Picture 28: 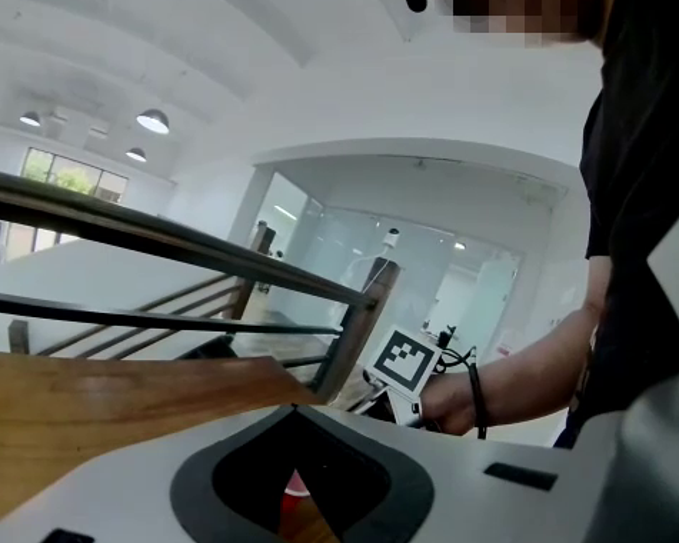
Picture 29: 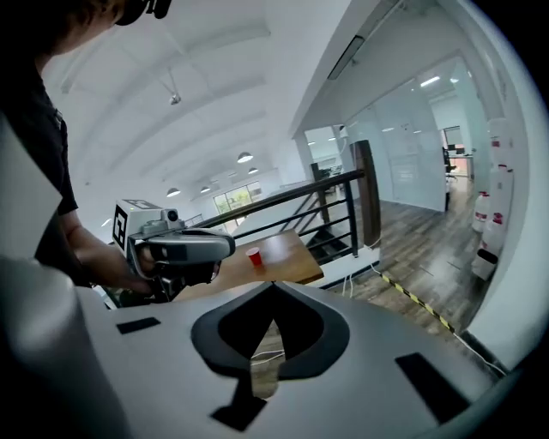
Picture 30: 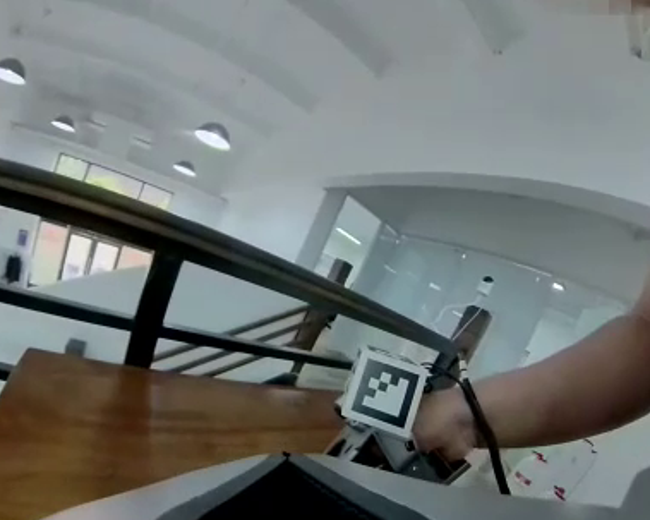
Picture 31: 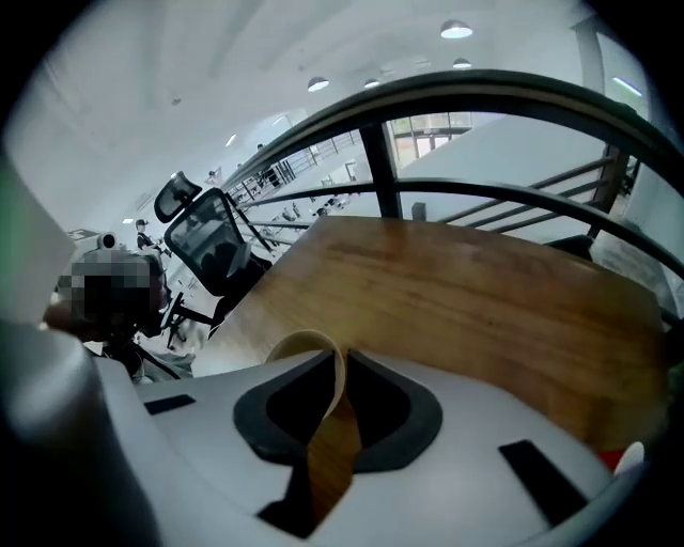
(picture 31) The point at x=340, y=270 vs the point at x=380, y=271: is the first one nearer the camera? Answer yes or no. no
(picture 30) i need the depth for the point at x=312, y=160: 3.59 m
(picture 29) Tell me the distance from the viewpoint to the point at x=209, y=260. 0.14 m
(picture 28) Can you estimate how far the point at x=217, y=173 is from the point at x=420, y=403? 4.44 m
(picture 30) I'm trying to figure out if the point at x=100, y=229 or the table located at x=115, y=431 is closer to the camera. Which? the table located at x=115, y=431
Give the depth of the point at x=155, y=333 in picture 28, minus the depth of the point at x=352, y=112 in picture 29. -0.98 m
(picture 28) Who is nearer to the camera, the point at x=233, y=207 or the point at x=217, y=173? the point at x=233, y=207
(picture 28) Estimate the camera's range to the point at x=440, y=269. 3.03 m
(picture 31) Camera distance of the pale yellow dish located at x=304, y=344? 0.19 m
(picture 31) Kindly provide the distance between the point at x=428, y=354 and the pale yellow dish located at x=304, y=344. 0.15 m
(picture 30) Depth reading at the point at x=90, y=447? 0.17 m
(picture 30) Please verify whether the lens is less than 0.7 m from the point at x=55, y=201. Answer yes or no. yes
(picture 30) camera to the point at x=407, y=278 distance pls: 4.16 m
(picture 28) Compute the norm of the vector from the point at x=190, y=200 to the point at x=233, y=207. 1.93 m
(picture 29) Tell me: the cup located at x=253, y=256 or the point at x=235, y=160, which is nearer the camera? the cup located at x=253, y=256
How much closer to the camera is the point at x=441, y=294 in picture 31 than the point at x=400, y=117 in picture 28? 1.31 m
